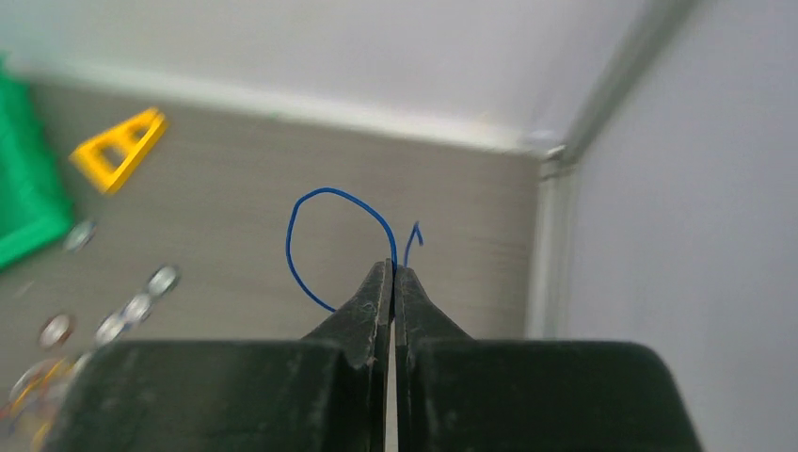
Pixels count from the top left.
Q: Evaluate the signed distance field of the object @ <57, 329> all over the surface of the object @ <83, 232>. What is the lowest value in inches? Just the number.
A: 3.6
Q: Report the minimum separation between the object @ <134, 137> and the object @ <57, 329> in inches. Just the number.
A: 7.0
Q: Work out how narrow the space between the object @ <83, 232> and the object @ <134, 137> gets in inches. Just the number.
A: 1.7
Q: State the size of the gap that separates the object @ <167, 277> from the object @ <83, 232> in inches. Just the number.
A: 4.7
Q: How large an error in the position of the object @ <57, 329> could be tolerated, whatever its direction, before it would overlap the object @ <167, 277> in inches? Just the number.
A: 3.9
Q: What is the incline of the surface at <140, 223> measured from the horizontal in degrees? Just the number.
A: 0
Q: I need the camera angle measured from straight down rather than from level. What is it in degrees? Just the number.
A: 21
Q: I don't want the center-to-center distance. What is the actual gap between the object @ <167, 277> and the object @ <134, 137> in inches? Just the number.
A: 5.8
